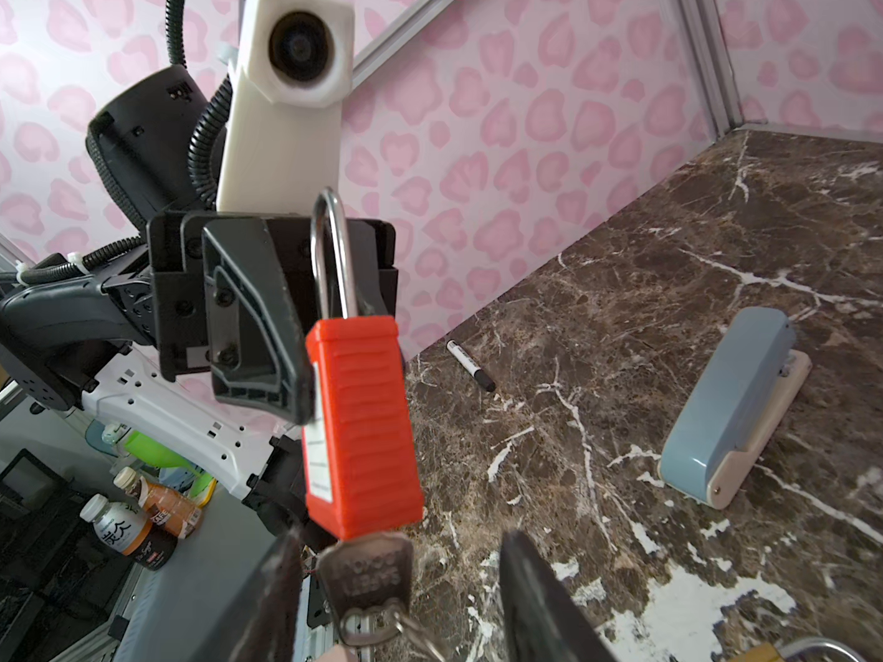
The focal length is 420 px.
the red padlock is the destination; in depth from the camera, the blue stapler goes closer
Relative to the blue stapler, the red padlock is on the left in the image.
